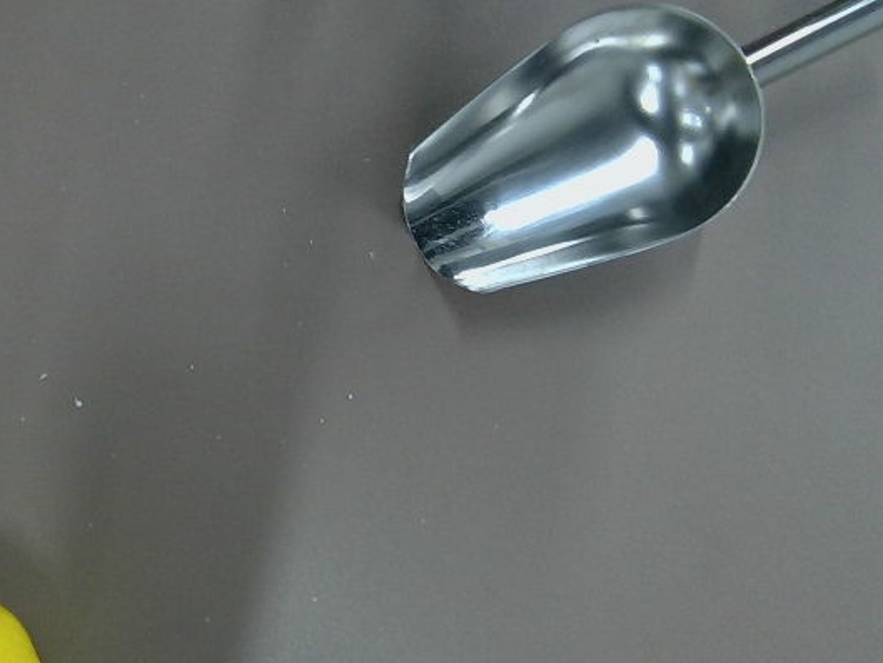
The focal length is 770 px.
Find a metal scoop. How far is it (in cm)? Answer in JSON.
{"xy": [618, 137], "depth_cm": 32.5}
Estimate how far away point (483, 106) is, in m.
0.32
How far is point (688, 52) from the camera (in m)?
0.31
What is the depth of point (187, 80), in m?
0.35
